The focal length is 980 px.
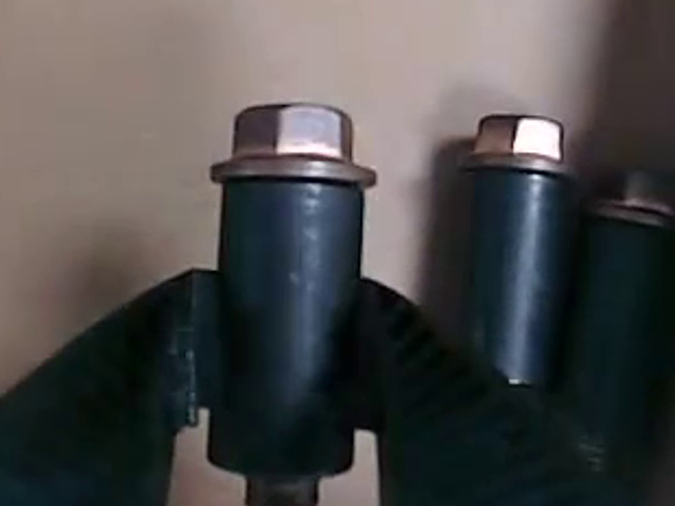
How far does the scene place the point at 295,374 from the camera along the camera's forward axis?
0.125 metres

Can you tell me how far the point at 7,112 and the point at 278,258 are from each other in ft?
0.288

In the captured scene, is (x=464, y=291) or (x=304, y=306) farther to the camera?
(x=464, y=291)

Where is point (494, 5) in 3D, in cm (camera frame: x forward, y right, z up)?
(18.4, 3.0, 4.7)

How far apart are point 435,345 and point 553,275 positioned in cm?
5.0

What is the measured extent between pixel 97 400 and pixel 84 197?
0.280 feet

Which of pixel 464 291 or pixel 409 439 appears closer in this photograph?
pixel 409 439

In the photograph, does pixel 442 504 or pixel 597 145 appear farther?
pixel 597 145

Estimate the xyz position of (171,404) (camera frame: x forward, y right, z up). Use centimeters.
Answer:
(11.4, -1.9, -1.7)

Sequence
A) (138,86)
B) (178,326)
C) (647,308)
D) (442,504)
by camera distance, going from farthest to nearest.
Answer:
(138,86) → (647,308) → (178,326) → (442,504)

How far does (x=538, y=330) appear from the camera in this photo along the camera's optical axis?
0.532ft

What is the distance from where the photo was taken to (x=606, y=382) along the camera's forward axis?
161 mm

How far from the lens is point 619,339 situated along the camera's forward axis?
16.1cm

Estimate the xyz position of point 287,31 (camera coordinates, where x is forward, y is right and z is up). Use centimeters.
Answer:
(18.6, -1.0, 4.3)

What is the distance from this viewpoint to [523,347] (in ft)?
0.531

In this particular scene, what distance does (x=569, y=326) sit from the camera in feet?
0.540

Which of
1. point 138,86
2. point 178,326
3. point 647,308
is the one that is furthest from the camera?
point 138,86

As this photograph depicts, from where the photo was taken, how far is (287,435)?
12.5 cm

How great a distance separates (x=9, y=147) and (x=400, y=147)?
0.074 metres

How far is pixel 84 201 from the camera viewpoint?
184mm

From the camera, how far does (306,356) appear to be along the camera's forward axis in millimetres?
125

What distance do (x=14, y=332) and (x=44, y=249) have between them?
0.016 meters
